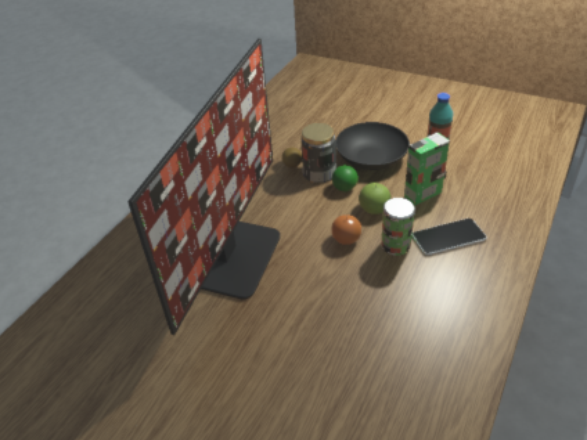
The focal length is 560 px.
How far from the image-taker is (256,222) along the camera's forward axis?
1392 millimetres

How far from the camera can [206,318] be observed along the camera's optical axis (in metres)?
1.187

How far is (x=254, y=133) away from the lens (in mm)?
1268

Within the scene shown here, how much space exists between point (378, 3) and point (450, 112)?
0.524m

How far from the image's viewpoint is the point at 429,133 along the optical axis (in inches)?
59.73

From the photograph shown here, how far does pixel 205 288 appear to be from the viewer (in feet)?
4.055

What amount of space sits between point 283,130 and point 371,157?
292 mm

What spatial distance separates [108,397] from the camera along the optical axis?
106.6 cm

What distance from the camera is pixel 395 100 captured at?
69.16 inches

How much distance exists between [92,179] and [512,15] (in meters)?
2.007

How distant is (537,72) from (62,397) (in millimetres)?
1529

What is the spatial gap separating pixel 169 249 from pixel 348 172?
591 mm

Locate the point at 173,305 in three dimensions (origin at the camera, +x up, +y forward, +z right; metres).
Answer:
(-0.159, 1.036, -0.223)

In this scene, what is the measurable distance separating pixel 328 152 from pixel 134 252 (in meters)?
0.544

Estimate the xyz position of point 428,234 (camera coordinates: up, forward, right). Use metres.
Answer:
(-0.032, 1.322, 0.311)

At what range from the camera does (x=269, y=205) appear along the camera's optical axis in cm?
143.4

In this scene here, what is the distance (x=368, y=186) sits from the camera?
136.3cm

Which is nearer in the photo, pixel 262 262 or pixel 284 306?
pixel 284 306

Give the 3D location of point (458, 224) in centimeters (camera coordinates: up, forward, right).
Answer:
(-1.0, 134.0, 38.5)
